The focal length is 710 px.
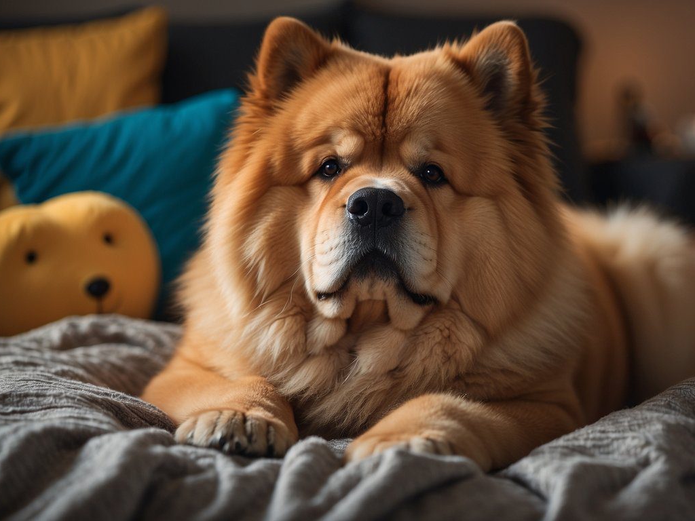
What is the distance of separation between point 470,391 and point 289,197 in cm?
50

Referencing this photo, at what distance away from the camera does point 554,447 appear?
3.31 ft

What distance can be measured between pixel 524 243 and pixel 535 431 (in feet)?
1.18

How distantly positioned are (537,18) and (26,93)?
1.94 m

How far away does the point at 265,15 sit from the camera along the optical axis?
352cm

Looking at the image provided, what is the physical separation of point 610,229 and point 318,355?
111cm

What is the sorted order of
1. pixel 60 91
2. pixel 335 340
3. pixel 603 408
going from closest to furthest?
pixel 335 340 → pixel 603 408 → pixel 60 91

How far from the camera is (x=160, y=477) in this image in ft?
3.00

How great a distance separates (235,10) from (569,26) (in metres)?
1.62

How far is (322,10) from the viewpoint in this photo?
2.95 m

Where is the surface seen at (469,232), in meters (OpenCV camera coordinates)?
(0.23, -0.05, 1.31)

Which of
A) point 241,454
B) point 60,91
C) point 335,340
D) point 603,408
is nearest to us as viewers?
point 241,454

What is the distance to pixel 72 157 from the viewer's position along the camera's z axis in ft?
7.33

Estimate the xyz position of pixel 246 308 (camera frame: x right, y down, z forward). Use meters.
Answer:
(-0.20, 0.09, 1.38)

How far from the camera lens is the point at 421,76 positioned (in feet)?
4.45

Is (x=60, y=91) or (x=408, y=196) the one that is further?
(x=60, y=91)

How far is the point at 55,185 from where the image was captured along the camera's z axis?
223cm

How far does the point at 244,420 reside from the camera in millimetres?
1074

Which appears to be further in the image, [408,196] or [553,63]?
[553,63]

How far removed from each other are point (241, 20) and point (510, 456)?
277 centimetres

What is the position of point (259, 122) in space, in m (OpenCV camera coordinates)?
(-0.18, -0.28, 1.45)

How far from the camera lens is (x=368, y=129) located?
1.32 meters

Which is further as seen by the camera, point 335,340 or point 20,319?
point 20,319
